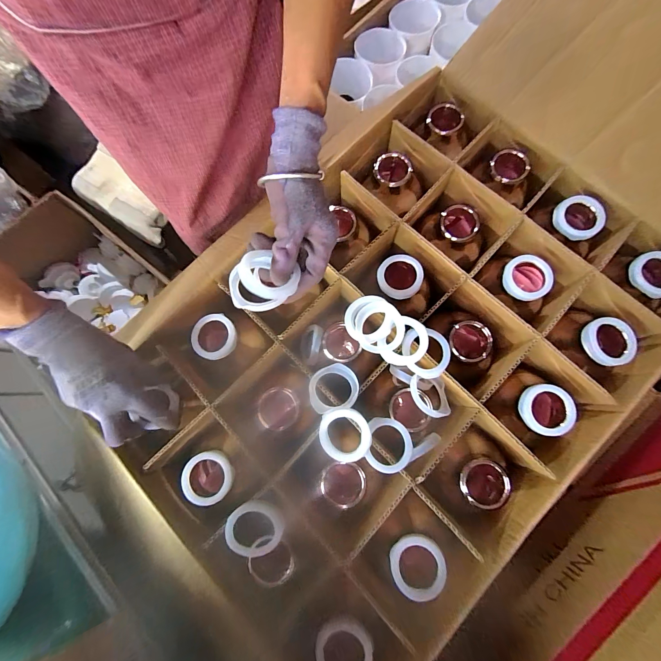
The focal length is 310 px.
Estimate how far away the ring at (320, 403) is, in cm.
36.2
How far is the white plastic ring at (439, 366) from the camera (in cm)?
36.3
